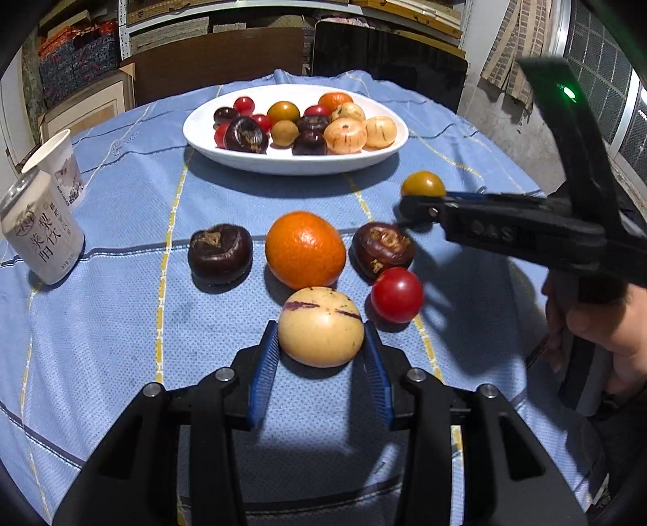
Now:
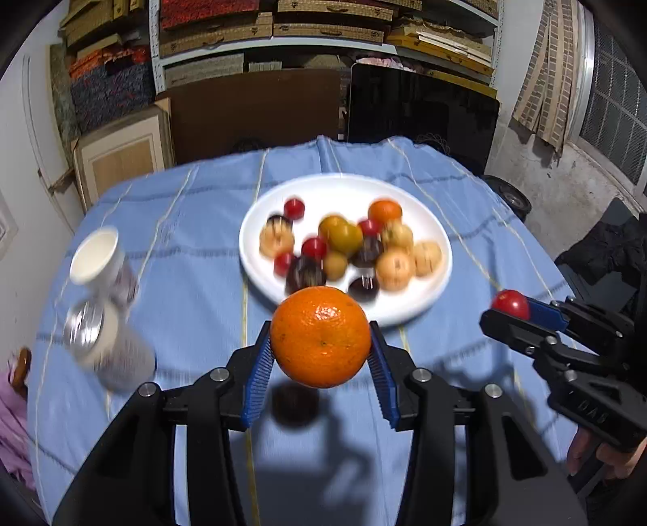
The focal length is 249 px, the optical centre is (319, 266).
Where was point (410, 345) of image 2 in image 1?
[369, 204]
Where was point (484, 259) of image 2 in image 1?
[448, 151]
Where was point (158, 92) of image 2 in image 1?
[123, 59]
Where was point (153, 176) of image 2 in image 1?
[113, 119]
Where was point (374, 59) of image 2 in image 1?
[339, 19]
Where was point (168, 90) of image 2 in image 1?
[133, 56]
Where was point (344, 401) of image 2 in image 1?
hidden
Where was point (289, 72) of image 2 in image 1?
[253, 30]
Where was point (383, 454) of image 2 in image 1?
hidden
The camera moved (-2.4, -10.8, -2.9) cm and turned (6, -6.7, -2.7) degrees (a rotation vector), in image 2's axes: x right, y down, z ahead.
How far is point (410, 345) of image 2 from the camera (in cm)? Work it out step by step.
In image 1: (369, 204)
Lens distortion: too large to triangulate
Estimated depth ≈ 23.1 cm
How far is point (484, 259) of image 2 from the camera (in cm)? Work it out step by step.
In image 1: (448, 151)
Lens distortion: too large to triangulate
Estimated depth ≈ 31.0 cm
